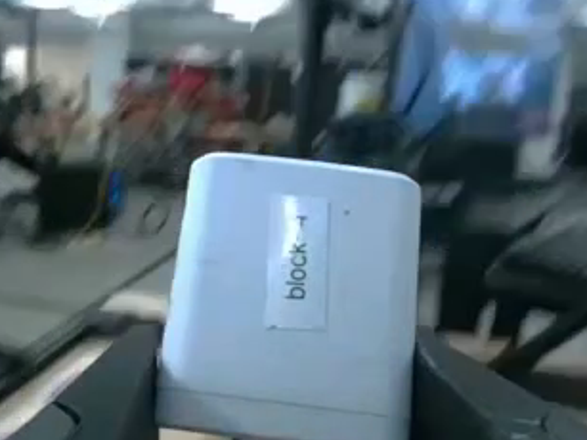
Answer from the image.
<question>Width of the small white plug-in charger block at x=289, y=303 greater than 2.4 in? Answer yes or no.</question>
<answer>no</answer>
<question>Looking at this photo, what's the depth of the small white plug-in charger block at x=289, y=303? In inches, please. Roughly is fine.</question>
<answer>4 in</answer>
